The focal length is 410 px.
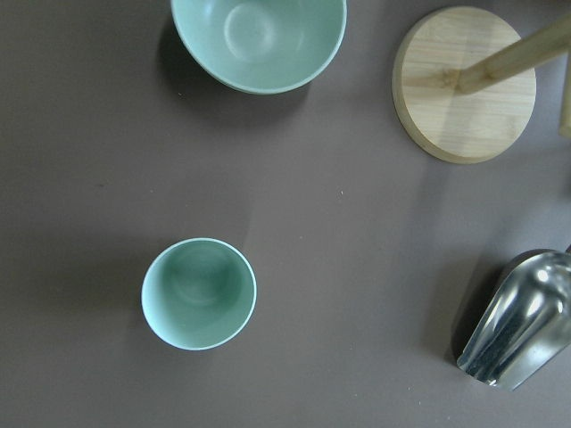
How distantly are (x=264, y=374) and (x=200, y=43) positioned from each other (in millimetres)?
289

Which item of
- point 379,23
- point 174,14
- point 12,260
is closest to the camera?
point 174,14

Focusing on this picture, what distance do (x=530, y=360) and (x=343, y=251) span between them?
8.24 inches

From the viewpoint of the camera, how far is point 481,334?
38.4cm

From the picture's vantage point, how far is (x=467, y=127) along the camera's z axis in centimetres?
39.4

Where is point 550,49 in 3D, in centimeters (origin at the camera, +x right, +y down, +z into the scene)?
(18.5, -11.4, 28.7)

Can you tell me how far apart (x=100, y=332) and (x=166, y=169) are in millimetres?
147

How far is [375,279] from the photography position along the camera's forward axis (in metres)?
0.390

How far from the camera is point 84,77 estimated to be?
1.120ft

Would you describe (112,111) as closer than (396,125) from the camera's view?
Yes

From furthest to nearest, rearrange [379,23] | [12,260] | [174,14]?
[379,23]
[12,260]
[174,14]

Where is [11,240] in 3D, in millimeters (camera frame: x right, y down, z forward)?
(-223, 22, 332)

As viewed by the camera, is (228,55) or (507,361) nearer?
(228,55)

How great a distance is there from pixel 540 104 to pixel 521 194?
0.095m

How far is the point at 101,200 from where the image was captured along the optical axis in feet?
1.131

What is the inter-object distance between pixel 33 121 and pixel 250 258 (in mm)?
211

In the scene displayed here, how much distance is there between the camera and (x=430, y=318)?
0.401 metres

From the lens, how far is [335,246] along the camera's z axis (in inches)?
15.08

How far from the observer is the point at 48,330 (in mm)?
338

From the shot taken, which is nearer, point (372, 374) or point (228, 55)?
point (228, 55)

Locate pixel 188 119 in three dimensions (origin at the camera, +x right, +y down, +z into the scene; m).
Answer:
(-0.085, -0.081, 0.357)

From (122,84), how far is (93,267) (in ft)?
0.512

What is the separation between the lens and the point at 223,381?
365mm
